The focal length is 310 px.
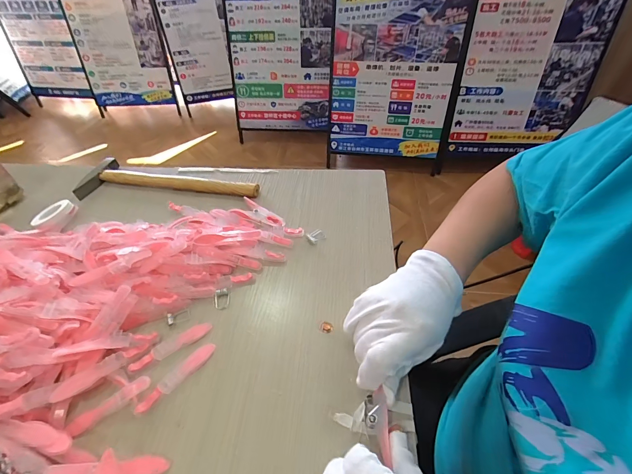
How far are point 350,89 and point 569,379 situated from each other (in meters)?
1.411

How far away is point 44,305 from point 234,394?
197 mm

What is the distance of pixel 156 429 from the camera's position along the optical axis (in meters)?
0.252

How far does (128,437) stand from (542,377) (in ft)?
1.041

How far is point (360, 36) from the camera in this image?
1281 mm

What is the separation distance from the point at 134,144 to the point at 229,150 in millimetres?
572

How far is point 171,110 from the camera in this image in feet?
6.493

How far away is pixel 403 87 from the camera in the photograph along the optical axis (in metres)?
1.378

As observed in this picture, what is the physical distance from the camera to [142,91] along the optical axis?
6.272ft

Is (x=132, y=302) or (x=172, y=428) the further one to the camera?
(x=132, y=302)

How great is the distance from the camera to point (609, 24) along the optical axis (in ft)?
4.207

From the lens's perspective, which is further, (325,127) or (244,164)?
(244,164)

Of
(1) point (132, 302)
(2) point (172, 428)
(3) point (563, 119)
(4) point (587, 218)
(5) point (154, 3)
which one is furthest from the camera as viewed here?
(5) point (154, 3)

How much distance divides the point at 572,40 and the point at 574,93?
8.70 inches

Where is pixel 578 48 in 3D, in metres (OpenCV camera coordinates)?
(1.133, -0.814, 1.324)

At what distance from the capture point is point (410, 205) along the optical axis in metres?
1.408

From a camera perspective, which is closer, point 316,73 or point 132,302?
point 132,302

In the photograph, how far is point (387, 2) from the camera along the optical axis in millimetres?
1234

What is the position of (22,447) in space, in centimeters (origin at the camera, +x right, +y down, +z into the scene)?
(-21.4, 15.4, 22.4)

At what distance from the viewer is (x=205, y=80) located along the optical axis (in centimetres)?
186.1

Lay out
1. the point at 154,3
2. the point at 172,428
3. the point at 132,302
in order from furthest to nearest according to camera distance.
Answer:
the point at 154,3
the point at 132,302
the point at 172,428

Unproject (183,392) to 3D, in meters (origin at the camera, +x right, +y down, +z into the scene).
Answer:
(-0.116, 0.137, 0.270)

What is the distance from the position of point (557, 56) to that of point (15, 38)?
117.98 inches
